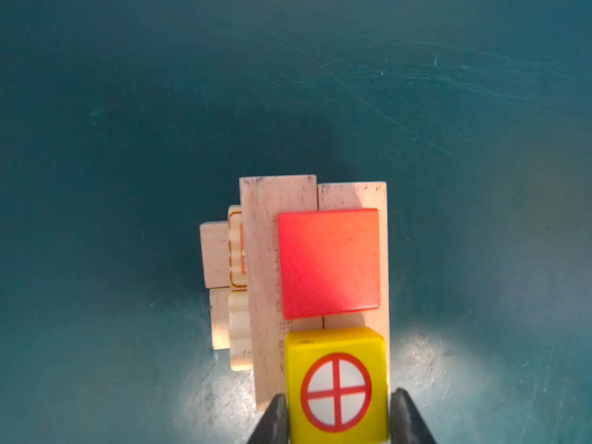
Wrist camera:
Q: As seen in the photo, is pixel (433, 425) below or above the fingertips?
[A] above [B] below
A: B
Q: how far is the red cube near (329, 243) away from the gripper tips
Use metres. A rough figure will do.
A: 0.05 m
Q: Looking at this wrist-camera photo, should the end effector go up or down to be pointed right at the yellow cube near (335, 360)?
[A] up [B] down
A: A
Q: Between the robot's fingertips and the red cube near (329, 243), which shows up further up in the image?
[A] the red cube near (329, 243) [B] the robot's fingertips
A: A
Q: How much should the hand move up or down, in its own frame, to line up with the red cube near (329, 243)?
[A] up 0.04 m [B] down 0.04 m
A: A
